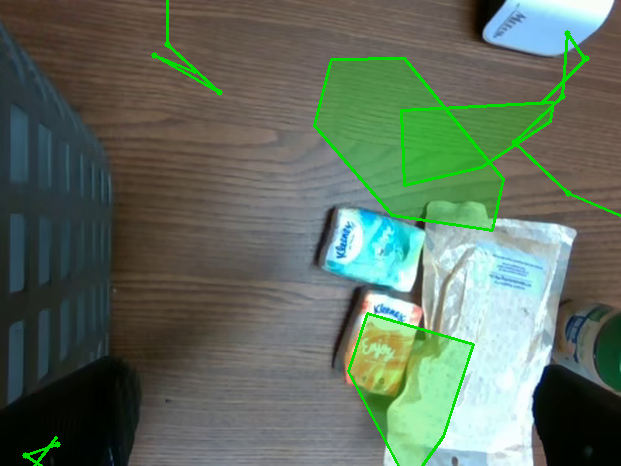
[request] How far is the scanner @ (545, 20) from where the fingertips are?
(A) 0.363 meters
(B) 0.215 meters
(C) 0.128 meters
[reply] A
